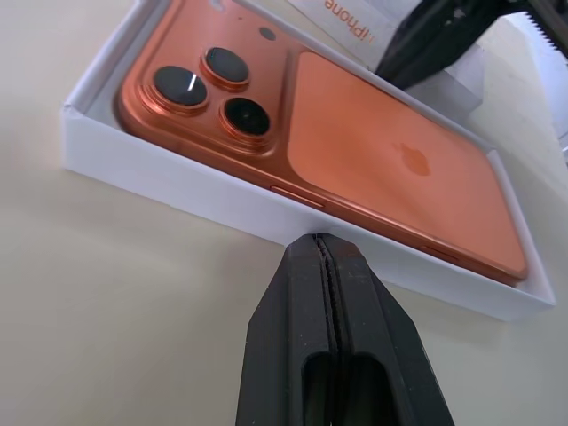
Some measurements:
<question>Give me the depth of the point at column 150, row 63. Round it.</question>
<answer>9 centimetres.</answer>
<question>Give the depth of the point at column 231, row 289 relative to the camera. Round it.</question>
<answer>10 centimetres.</answer>
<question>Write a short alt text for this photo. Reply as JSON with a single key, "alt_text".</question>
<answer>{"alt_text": "An orange iPhone lying back-up in an open white box on a pale surface, with dark gripper fingers close by."}</answer>
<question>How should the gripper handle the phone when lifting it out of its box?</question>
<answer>Grip it gently by its side edges and keep hard contact away from the camera lenses.</answer>
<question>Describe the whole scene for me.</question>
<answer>An orange phone with three camera lenses lies with its back facing up in an open white box on a pale surface. Behind it is another white box piece with iPhone lettering in orange. Dark gripper fingers reach in from the bottom and the upper right.</answer>
<question>What's the range from the camera to the smartphone at pixel column 204, row 146? Round it.</question>
<answer>9 centimetres.</answer>
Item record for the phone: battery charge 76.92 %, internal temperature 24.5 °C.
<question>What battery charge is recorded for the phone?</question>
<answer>The phone's recorded battery charge is 76.92 %.</answer>
<question>Estimate depth: the point at column 419, row 198. Round it.</question>
<answer>12 centimetres.</answer>
